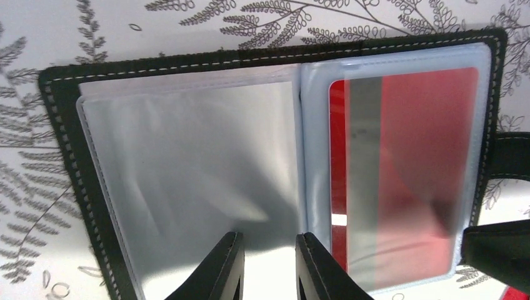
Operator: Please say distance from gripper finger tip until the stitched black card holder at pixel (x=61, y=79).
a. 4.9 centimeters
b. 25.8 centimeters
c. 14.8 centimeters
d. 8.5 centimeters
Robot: d
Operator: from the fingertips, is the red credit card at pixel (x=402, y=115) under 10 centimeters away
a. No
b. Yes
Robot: b
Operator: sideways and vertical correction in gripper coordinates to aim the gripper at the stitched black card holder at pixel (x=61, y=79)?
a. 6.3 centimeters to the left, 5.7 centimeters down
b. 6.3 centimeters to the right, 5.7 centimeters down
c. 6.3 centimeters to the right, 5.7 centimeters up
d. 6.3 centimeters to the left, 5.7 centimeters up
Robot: d
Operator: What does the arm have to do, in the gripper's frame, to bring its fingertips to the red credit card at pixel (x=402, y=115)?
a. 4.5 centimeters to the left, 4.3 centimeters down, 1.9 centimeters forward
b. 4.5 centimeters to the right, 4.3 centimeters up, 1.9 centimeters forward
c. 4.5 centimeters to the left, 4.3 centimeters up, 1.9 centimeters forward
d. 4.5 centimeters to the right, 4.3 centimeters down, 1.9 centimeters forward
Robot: b
